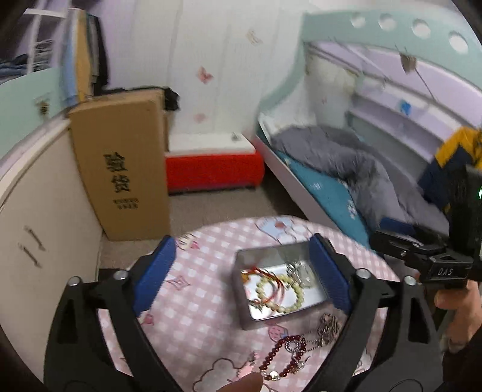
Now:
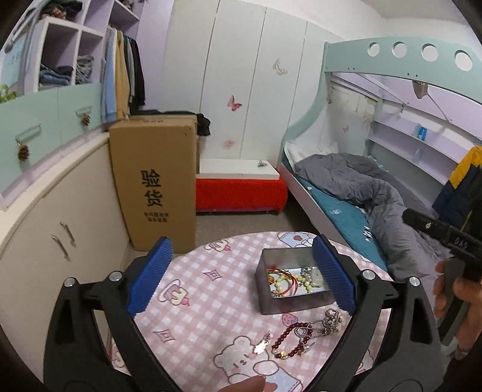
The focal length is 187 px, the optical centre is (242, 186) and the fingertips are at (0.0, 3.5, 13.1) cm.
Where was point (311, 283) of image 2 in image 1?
[300, 284]
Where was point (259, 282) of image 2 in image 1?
[236, 288]
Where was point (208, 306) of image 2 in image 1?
[176, 324]
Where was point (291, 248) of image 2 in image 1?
[274, 247]
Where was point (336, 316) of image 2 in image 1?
[333, 323]
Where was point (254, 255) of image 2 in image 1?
[228, 252]
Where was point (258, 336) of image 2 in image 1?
[242, 357]
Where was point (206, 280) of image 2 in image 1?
[171, 290]
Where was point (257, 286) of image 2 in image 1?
[235, 293]
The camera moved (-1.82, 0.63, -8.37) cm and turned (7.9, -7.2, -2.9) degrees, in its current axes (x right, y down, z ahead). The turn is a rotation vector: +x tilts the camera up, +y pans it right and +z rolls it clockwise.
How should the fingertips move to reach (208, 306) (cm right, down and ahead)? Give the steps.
In image 1: (176, 324)
Lens distortion: too large to triangulate
Depth by eye: about 24.5 cm
Right of the camera: about -5.4 cm
Down from the camera: about 18.8 cm
Offset = (right, down, depth) - fingertips = (-5.4, 18.8, 24.5) - (0.0, 3.5, 13.1) = (-5.4, 15.3, 11.4) cm
Between the fingers? no
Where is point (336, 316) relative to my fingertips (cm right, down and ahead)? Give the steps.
In image 1: (333, 323)
Lens distortion: too large to triangulate
Depth by eye: about 22.9 cm
Right of the camera: about 16.1 cm
Down from the camera: about 22.2 cm
Offset = (right, down, depth) - fingertips = (16.1, 22.2, 22.9) - (0.0, 3.5, 13.1) = (16.1, 18.7, 9.8) cm
Between the fingers? no
